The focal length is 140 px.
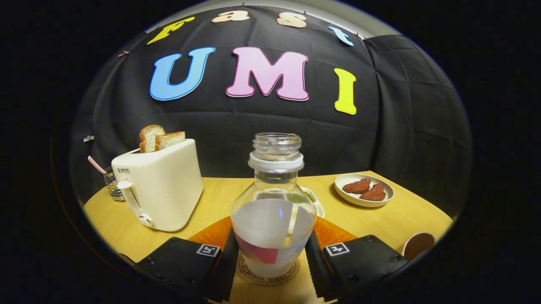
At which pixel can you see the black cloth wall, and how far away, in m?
[262, 127], 0.528 m

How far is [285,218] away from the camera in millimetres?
78

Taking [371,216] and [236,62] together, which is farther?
[236,62]

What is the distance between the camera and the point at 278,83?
49.9 centimetres

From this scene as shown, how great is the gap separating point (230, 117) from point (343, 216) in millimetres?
511

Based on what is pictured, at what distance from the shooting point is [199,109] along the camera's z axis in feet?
1.456

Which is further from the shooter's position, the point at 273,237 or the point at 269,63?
the point at 269,63

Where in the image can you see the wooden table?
(393, 219)

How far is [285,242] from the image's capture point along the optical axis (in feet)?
0.245

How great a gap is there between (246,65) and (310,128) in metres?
0.423

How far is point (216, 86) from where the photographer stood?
1.437ft

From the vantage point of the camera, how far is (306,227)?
0.267 ft

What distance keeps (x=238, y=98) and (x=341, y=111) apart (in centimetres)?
50.3

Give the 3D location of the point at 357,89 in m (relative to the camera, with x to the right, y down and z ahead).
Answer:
(0.495, -0.464, 0.613)

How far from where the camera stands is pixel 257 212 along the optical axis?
0.081m

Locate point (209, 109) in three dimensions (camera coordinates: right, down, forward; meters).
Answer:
(-0.246, -0.209, 0.455)

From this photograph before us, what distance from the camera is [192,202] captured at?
241mm

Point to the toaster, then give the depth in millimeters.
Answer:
[162, 190], 146 millimeters

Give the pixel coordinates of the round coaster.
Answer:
(267, 275)

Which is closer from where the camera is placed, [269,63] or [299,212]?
[299,212]

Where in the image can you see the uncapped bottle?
(272,211)

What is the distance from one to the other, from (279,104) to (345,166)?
0.521 m

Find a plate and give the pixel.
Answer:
(364,190)
